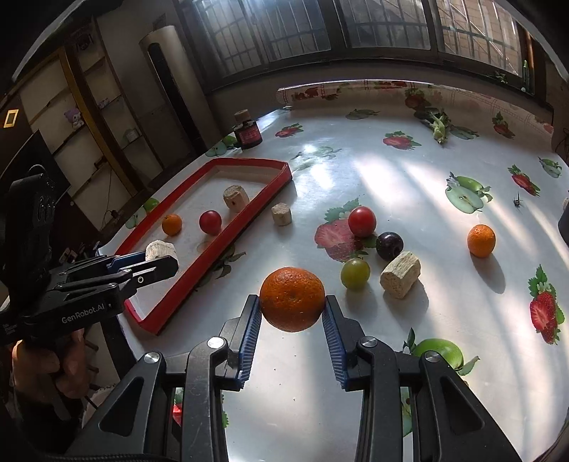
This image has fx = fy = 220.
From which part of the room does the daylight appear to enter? The windows at the back
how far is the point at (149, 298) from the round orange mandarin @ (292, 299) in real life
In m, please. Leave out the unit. 0.240
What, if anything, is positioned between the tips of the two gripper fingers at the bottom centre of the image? A round orange fruit
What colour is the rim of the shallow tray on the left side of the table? The rim of the tray is red.
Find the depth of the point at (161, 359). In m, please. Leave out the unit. 0.064
